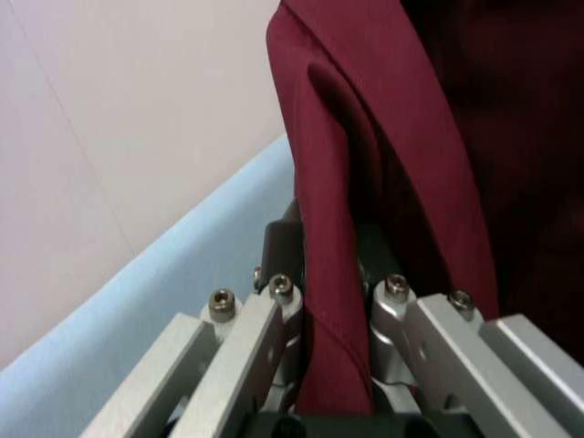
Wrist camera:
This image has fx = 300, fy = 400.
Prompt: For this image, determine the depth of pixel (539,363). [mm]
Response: 68 millimetres

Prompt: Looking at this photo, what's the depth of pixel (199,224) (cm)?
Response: 64.0 centimetres

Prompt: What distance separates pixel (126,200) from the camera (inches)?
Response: 26.0 inches

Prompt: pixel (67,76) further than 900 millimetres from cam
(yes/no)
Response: No

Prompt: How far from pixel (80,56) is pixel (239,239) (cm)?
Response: 42.7 centimetres

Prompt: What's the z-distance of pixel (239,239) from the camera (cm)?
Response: 66.8 centimetres

